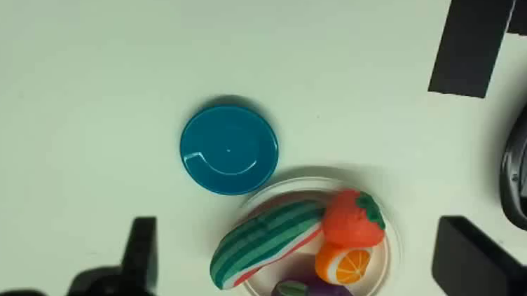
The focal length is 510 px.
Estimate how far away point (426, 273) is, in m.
0.55
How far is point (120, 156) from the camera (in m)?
0.55
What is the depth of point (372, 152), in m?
0.51
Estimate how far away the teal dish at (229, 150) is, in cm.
52.0
